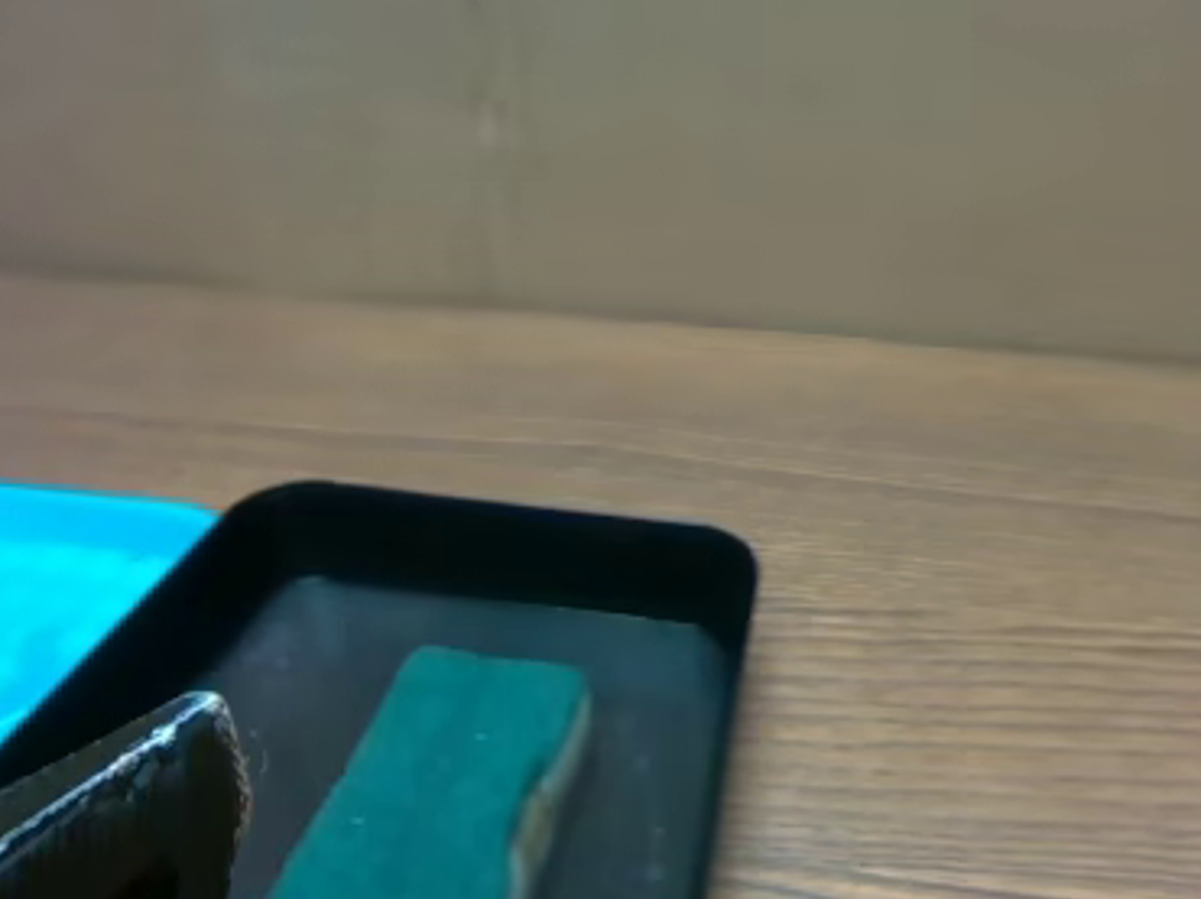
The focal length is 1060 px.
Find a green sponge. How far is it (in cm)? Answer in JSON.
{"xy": [407, 877], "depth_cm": 25.1}
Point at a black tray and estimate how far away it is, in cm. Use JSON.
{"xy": [335, 579], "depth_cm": 39.0}
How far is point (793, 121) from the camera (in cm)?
58.1
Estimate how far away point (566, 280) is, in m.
0.634
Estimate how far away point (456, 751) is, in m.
0.287
